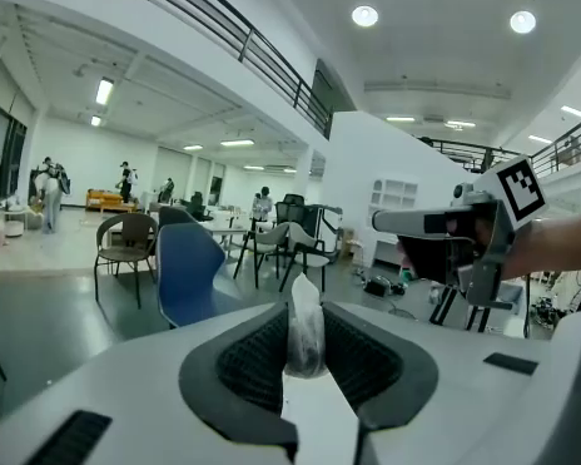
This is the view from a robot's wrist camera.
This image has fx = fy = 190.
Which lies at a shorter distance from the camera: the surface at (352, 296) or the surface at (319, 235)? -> the surface at (352, 296)
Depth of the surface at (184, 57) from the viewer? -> 1.59 m
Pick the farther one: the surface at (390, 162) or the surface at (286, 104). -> the surface at (390, 162)
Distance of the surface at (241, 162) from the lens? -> 6.83 m
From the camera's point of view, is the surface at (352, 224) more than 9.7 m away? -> no
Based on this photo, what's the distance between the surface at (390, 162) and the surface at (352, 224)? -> 1.84 m
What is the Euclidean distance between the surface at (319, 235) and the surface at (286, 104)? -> 2.81 m
